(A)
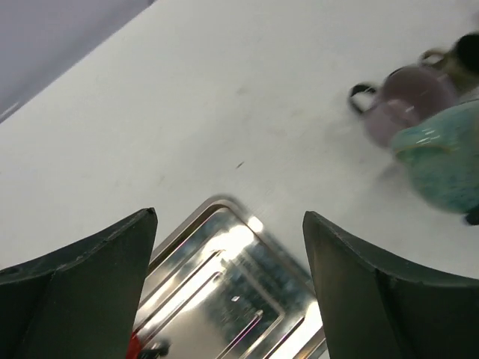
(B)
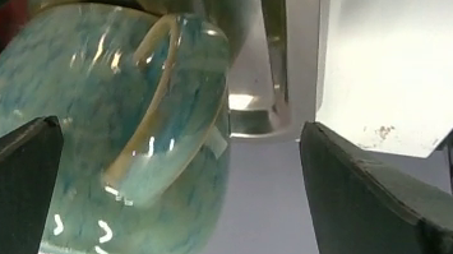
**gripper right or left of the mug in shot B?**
Right.

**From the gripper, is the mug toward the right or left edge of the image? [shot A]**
Right.

